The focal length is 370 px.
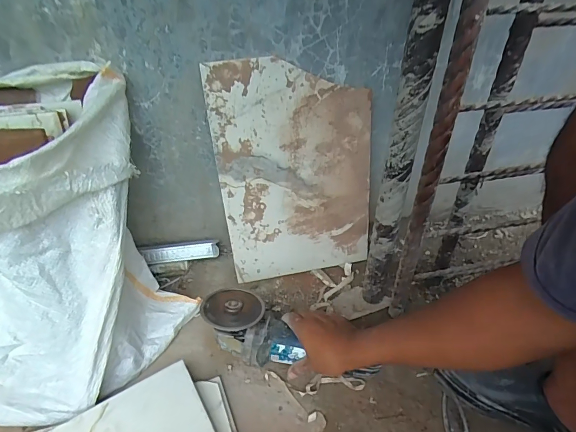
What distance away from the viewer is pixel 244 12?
511 mm

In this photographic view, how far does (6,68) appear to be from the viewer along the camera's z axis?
49.4 centimetres

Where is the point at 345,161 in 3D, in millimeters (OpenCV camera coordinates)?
(101, -95, 647)

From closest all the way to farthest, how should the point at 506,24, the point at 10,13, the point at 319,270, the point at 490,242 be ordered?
1. the point at 10,13
2. the point at 506,24
3. the point at 319,270
4. the point at 490,242

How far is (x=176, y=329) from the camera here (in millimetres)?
624

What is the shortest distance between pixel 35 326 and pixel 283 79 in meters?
0.482

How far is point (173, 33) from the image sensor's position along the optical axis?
50.9 centimetres

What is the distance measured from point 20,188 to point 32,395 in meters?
0.295

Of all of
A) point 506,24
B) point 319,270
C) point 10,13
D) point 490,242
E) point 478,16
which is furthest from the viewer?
point 490,242

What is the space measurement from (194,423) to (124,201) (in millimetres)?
312

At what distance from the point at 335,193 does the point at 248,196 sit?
0.161m

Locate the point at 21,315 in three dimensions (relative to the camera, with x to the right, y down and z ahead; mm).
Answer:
(-336, 126, 466)

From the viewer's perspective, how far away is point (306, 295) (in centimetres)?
70.7

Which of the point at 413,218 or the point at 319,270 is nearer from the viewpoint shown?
the point at 413,218

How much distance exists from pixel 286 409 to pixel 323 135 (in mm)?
434

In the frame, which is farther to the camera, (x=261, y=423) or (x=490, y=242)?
(x=490, y=242)

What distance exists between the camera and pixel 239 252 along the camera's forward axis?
2.256ft

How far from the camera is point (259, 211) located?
25.81 inches

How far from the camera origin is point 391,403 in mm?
560

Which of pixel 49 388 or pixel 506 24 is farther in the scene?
pixel 506 24

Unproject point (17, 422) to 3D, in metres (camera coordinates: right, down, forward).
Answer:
(-0.379, 0.290, 0.517)

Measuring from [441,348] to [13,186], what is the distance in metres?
0.493

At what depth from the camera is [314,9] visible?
531mm
